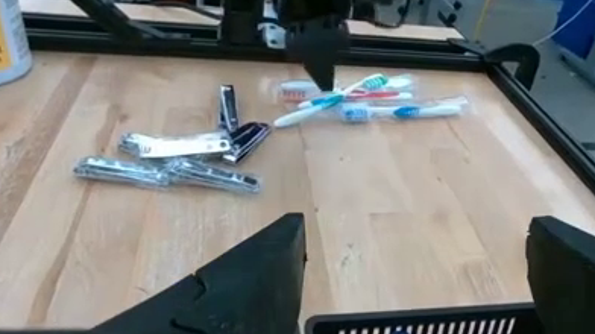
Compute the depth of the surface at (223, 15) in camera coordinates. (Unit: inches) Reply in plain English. The camera sees the surface at (223, 15) at a depth of 25.4 in.
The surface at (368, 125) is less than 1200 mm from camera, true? yes
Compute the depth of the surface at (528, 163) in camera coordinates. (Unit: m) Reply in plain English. Along the camera's viewing axis, the surface at (528, 163) is 0.518 m out.
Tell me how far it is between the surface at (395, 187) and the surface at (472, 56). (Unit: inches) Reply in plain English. The distance from the surface at (395, 187) to the surface at (472, 56) is 13.4 in.
